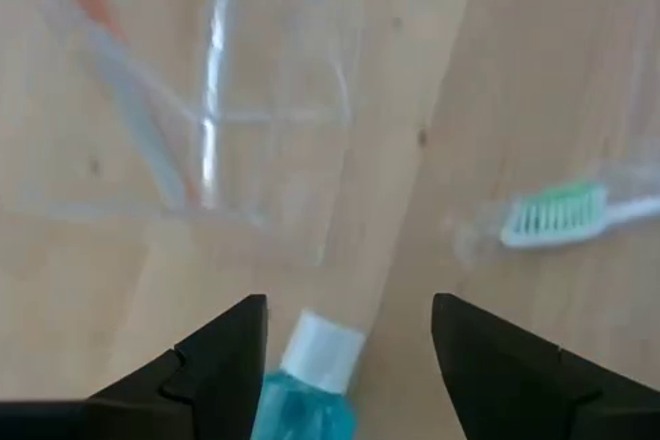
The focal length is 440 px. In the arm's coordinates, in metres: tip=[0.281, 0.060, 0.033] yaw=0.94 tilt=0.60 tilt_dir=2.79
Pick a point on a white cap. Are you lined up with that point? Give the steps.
White cap: pixel (323, 352)
Spot straight below the gripper: (360, 315)
Offset right in the picture ≈ -0.013 m
Offset up in the picture ≈ -0.013 m
Picture right, in the arm's axes = (cos(yaw), sin(yaw)) = (cos(0.94), sin(0.94)) = (0.590, 0.808)
Picture up, in the arm's axes = (-sin(yaw), cos(yaw)) = (-0.808, 0.590)
Move = offset right × picture right + offset up × picture up = -0.013 × (0.590, 0.808) + (-0.013) × (-0.808, 0.590) = (0.003, -0.018) m
Target = tip + move = (0.281, 0.060) + (0.003, -0.018) = (0.284, 0.042) m
Length of the move = √(0.003² + (-0.018)²) = 0.018 m
Lined up (within 0.02 m)? 0.018 < 0.02, so yes
